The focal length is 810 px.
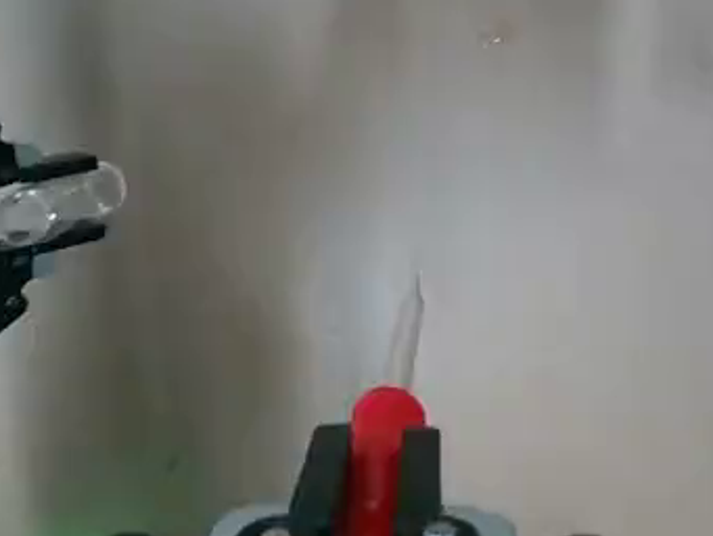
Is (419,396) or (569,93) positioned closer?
(569,93)

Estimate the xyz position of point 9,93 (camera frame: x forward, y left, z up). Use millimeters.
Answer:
(614, 258, 131)

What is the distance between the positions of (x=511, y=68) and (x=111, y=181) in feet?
0.721

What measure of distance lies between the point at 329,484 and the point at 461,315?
0.375 m

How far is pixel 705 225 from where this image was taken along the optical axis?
1.354 ft

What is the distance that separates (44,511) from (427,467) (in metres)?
0.707

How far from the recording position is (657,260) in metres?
0.431

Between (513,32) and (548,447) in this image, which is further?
(548,447)

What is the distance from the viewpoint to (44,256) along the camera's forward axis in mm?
409

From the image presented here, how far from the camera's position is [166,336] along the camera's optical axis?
61.8 cm

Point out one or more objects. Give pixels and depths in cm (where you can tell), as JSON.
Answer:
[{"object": "vial", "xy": [47, 199], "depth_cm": 38.7}, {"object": "dropper", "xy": [387, 457]}]

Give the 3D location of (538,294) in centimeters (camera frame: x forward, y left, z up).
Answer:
(47.1, -10.7, -1.5)

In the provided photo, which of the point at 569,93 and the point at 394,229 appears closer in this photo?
the point at 569,93

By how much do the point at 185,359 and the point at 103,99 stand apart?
0.196 m

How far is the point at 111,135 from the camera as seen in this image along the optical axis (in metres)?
0.581

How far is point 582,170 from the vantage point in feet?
1.423

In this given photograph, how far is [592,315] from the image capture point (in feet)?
1.508

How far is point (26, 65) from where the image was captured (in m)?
0.598
